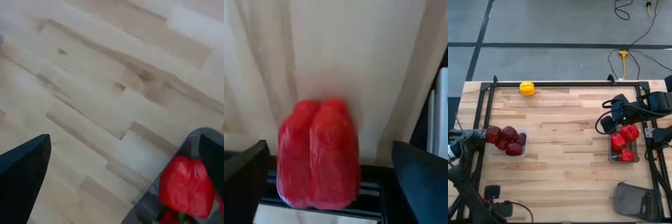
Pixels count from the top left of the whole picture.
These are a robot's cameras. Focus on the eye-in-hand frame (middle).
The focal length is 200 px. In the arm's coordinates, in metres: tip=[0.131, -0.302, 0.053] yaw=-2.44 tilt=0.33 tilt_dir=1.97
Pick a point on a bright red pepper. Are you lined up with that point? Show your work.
Bright red pepper: at (318, 155)
Where the gripper would land: (332, 132)
Error right in the picture ≈ -0.008 m
Error up in the picture ≈ -0.011 m
Picture right, in the arm's axes = (cos(yaw), sin(yaw)) = (cos(-2.44), sin(-2.44)) = (-0.764, -0.645)
Picture up, in the arm's axes = (-sin(yaw), cos(yaw)) = (0.645, -0.764)
Move = error right × picture right + error up × picture up = -0.008 × (-0.764, -0.645) + (-0.011) × (0.645, -0.764) = (-0.001, 0.014) m
Goal = tip + move = (0.131, -0.302) + (-0.001, 0.014) = (0.130, -0.288) m
Length of the move = √((-0.001)² + 0.014²) = 0.014 m
Lined up (within 0.02 m)? 0.014 < 0.02, so yes
